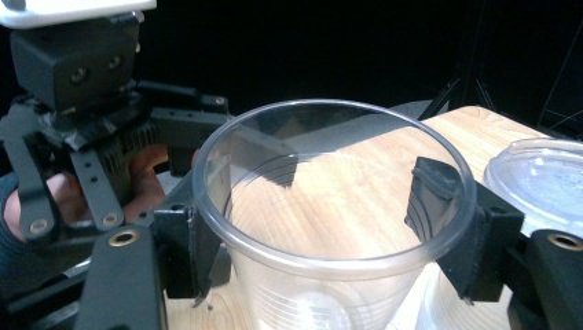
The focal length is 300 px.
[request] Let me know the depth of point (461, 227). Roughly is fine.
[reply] Around 6 centimeters.
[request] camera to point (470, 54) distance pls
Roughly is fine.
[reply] I'd say 123 centimeters.
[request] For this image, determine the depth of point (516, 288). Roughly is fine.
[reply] I'd say 6 centimeters.
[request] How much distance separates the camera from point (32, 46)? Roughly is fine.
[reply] Somewhere near 13 centimeters.
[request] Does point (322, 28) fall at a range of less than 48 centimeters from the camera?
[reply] No
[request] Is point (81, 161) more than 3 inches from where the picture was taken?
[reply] Yes
